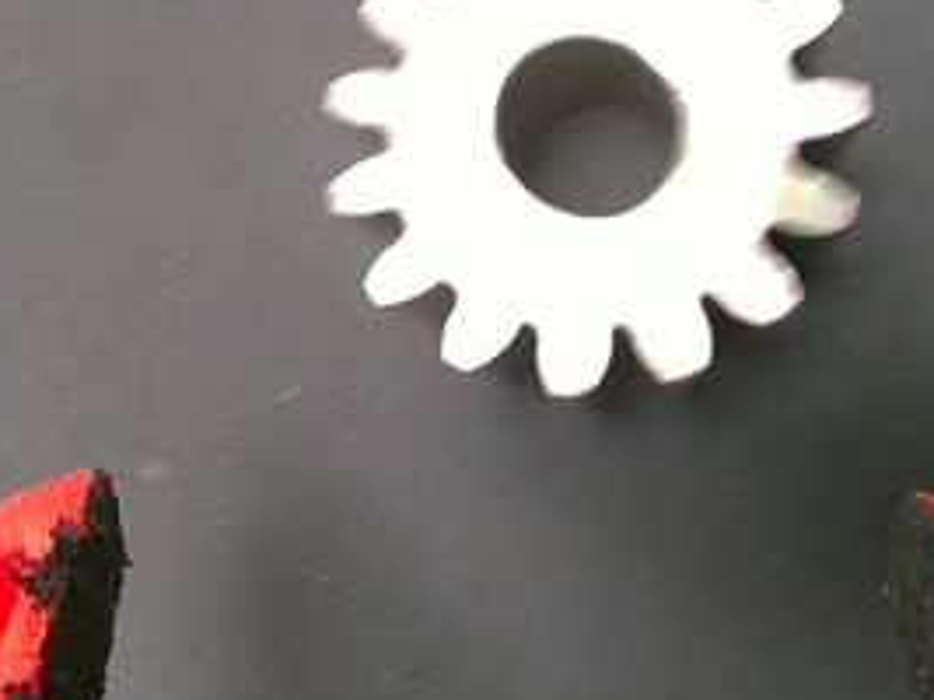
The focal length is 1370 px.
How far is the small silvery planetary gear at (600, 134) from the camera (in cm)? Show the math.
Physical span ≈ 3.8 cm
Opposite edges: (383, 134), (830, 134)
Span in the image = 830 − 383 = 447 px
Depth = focal length × physical span / span in the image = 1370 × 3.8 / 447 = 11.6 cm
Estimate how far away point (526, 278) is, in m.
0.114
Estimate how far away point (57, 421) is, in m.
0.139
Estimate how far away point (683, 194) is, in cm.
11.3
